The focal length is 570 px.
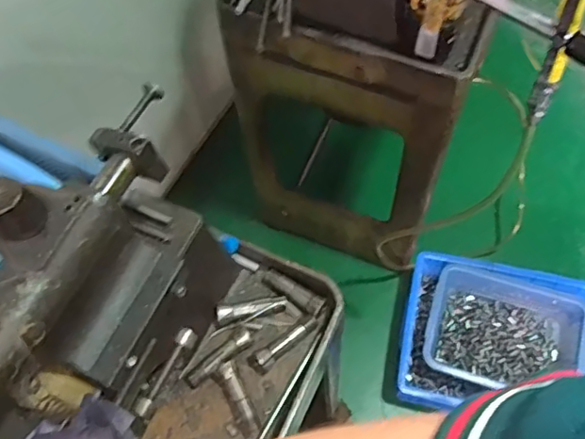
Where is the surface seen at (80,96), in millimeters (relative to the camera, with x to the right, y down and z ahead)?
(-379, -220, 1032)

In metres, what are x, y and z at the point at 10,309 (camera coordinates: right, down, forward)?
(-0.185, 0.059, 0.381)

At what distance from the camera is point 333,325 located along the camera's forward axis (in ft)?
1.93

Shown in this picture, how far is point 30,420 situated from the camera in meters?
0.47

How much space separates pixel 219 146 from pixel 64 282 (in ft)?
3.28

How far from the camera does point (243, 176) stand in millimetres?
1399

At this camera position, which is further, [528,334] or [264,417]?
[528,334]

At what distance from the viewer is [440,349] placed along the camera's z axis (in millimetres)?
1225

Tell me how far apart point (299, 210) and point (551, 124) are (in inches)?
28.75

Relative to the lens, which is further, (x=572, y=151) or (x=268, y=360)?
(x=572, y=151)

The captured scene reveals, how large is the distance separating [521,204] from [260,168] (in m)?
0.60

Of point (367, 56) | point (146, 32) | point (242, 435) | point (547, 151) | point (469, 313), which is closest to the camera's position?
point (242, 435)

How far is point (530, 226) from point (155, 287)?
3.653ft

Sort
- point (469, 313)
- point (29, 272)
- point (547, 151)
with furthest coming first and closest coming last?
point (547, 151), point (469, 313), point (29, 272)

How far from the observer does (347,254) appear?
1373 millimetres

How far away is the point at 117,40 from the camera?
3.457ft

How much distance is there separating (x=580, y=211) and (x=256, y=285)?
1070mm

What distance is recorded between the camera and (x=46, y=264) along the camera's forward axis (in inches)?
15.95

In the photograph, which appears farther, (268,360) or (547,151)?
(547,151)

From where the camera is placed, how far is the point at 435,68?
0.74m

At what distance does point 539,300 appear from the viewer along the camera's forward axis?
121.6 cm

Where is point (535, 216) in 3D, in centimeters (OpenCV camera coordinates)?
(59.1, -0.8, 138.7)

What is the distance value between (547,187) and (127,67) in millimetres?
1022
